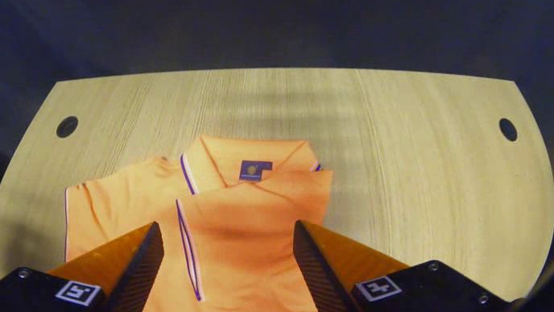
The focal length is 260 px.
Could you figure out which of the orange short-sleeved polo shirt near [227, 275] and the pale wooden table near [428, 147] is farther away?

pale wooden table

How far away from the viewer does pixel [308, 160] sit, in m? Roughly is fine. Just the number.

0.34

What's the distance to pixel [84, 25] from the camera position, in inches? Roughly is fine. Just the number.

11

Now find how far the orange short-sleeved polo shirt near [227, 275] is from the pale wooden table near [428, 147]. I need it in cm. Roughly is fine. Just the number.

34

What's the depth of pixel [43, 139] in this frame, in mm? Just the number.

371

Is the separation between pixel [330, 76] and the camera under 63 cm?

Yep

